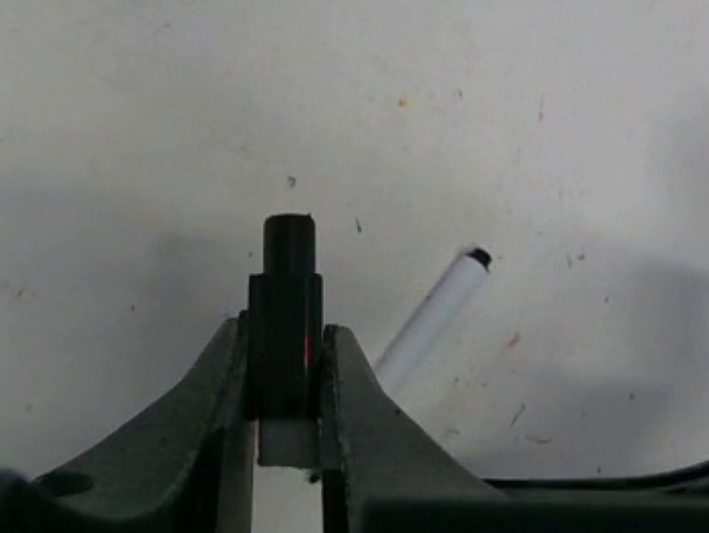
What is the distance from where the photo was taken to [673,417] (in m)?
0.33

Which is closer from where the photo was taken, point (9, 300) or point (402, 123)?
point (9, 300)

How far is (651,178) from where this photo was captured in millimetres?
302

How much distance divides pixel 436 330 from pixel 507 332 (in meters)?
0.03

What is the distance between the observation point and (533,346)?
0.28m

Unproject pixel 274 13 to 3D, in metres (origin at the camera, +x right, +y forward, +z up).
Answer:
(-0.021, 0.204, 0.066)

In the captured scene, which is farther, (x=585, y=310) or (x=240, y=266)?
(x=585, y=310)

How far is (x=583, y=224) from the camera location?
0.28m

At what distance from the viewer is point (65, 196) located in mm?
181

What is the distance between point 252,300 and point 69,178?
0.08 metres

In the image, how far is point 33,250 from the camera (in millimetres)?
179

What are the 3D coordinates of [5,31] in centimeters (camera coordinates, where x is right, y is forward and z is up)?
(-7.7, 16.8, 5.2)

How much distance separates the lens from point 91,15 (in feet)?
0.58

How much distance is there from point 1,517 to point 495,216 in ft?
0.76

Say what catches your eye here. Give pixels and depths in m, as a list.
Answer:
- black cap (292,288): 0.126 m

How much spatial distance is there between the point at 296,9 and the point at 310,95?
0.076ft

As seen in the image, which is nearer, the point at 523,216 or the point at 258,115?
the point at 258,115

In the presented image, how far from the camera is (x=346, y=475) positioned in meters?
0.08
